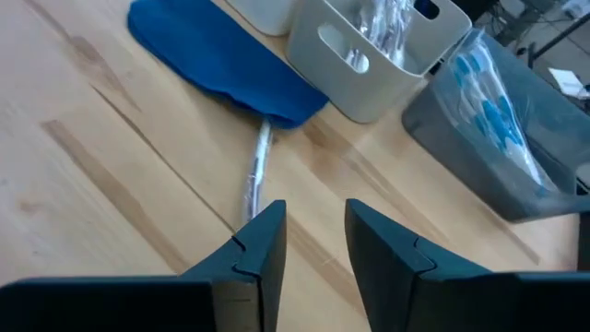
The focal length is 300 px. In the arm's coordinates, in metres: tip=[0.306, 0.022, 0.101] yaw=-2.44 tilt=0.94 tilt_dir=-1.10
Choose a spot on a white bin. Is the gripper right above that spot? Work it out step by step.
White bin: at (365, 92)
Where the gripper would land: (258, 273)
Gap right in the picture ≈ 0.083 m
Gap up in the picture ≈ 0.159 m
Picture right, in the arm's axes = (cos(yaw), sin(yaw)) = (cos(-2.44), sin(-2.44)) = (-0.764, -0.645)
Picture up, in the arm's axes = (-sin(yaw), cos(yaw)) = (0.645, -0.764)
Move = gap right · picture right + gap up · picture up = 0.083 · (-0.764, -0.645) + 0.159 · (0.645, -0.764) = (0.039, -0.175) m
Goal = tip + move = (0.306, 0.022) + (0.039, -0.175) = (0.345, -0.153) m
Length of the move = √(0.039² + (-0.175)²) = 0.179 m
Lined up (within 0.02 m)? 0.179 ≥ 0.02, so no
